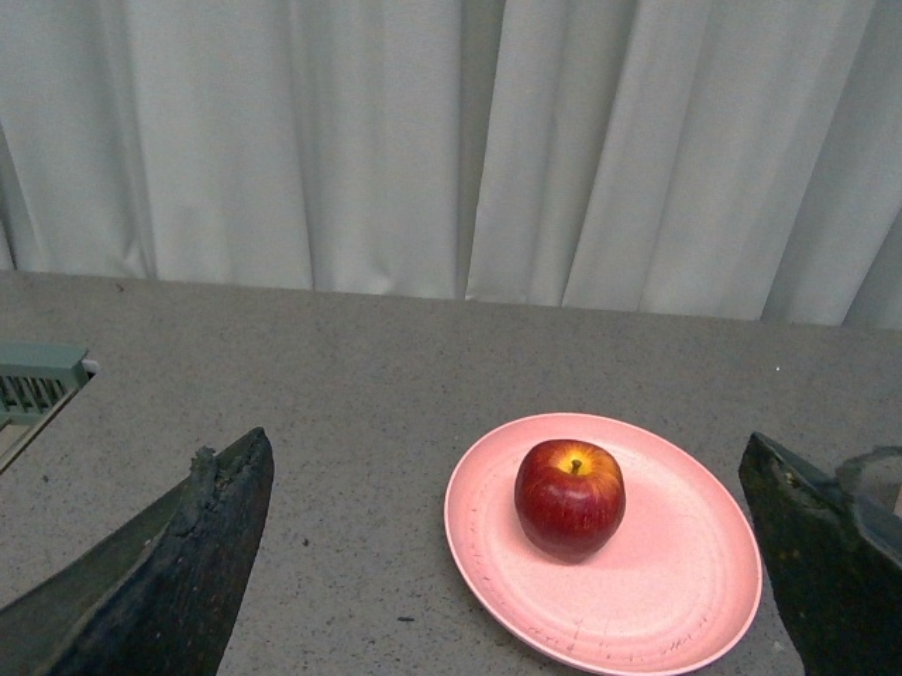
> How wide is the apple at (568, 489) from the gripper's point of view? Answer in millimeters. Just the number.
74
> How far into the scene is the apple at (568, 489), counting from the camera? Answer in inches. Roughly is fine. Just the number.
15
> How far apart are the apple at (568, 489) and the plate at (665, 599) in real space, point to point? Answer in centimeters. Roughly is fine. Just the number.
11
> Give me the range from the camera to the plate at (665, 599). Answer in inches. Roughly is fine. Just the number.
15
